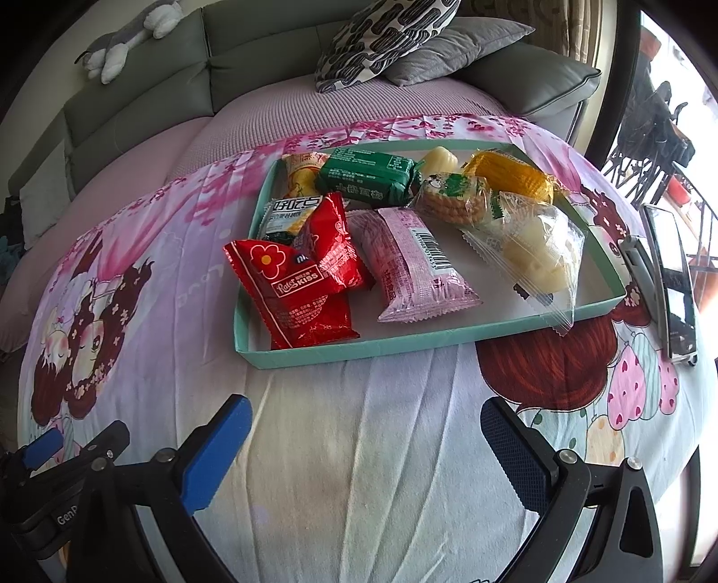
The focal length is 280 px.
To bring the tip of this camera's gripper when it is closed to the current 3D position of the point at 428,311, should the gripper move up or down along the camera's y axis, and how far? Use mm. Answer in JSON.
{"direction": "up", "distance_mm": 39}

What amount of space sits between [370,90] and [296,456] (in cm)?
60.2

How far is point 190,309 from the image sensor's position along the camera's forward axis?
210 mm

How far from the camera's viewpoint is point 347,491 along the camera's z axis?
0.446 ft

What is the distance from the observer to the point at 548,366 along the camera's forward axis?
0.160 meters

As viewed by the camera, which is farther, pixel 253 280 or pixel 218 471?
pixel 253 280

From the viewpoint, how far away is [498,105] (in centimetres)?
41.4

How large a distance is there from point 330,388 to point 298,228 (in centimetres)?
11.3

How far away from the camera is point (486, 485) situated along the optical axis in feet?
0.423

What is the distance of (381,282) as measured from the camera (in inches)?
6.75

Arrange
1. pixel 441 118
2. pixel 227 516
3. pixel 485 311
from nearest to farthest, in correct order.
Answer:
pixel 227 516
pixel 485 311
pixel 441 118

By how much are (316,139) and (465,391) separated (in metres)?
0.379

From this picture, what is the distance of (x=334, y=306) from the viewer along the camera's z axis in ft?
0.593

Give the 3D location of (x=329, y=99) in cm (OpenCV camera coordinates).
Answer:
(-6.7, -42.0, 41.0)

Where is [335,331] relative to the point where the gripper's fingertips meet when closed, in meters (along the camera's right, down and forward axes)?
(-0.020, -0.027, 0.049)

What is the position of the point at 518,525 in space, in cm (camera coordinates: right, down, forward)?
(9.3, 12.7, 11.2)

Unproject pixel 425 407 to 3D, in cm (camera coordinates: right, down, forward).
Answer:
(3.7, 5.5, 15.8)

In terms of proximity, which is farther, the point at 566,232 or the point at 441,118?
the point at 441,118

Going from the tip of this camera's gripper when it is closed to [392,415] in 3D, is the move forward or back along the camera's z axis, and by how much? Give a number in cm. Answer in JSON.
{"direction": "forward", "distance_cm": 2.8}

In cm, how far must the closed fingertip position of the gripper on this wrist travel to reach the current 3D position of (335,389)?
4.5

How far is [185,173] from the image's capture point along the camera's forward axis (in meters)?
0.385

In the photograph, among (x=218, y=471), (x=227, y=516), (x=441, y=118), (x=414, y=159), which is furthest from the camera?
(x=441, y=118)

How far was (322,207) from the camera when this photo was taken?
0.510ft

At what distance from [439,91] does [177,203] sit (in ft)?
1.757

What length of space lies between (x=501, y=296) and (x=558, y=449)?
0.118 m

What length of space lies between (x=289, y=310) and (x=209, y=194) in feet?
0.890

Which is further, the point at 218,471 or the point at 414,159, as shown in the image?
the point at 414,159
